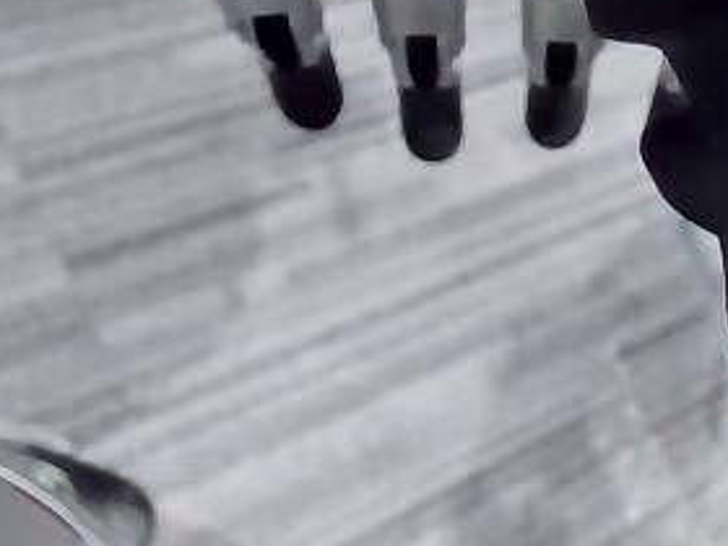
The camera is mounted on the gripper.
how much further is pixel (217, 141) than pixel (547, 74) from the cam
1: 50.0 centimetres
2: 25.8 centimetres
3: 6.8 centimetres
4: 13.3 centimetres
1
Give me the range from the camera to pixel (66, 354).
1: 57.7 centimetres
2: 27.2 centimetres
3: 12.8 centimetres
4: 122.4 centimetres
1
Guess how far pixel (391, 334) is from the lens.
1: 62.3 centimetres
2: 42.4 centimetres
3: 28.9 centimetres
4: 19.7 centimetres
1
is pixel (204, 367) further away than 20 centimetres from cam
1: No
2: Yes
2
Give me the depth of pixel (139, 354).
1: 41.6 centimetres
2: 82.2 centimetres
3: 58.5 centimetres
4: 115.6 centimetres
3
